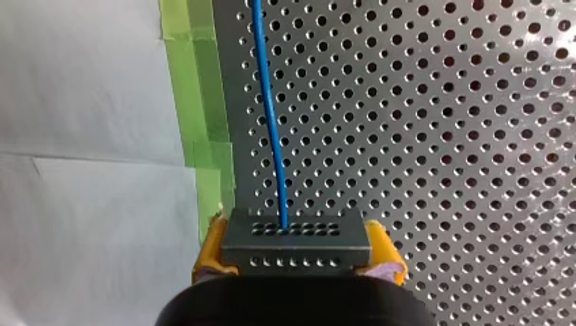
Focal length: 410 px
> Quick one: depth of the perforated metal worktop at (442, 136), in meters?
0.346 meters
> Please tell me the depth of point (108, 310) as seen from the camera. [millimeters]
507 millimeters
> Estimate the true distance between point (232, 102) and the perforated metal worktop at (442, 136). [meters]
0.187 meters
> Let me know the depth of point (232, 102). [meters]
0.378 meters
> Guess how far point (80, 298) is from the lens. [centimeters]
51.6 centimeters
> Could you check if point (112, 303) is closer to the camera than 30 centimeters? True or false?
false
